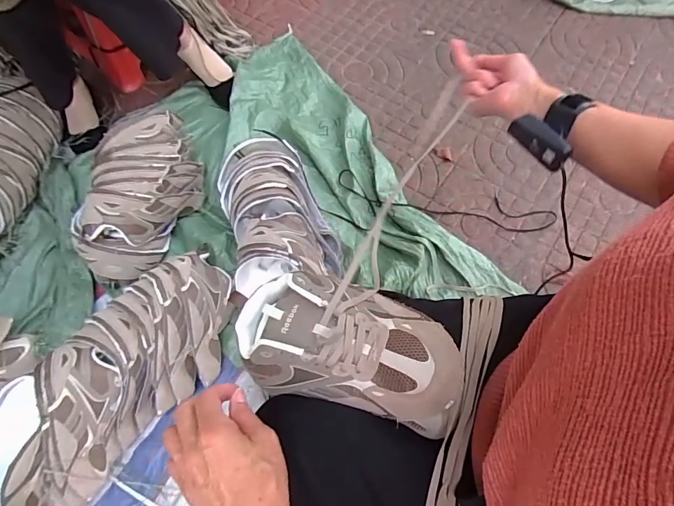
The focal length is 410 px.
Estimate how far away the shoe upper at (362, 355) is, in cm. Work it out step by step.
Edge pixels: (236, 322), (463, 382)
Real span ≈ 25.5 cm
Span in pixels = √((463 − 236)² + (382 − 322)²) = 235 px
Depth = focal length × real span / span in pixels = 410 × 25.5 / 235 = 44.5 cm
